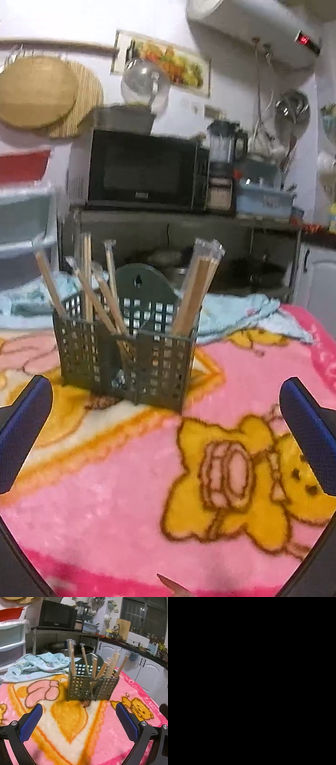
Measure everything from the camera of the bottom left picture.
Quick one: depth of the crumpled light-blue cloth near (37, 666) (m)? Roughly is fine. 0.42 metres.
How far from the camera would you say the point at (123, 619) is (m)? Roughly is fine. 1.49 metres.
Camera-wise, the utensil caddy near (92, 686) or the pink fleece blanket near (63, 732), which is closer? The pink fleece blanket.
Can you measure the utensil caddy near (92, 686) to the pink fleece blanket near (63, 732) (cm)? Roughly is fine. 18 centimetres.
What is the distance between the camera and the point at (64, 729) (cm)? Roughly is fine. 22 centimetres.
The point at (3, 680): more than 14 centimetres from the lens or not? Yes.
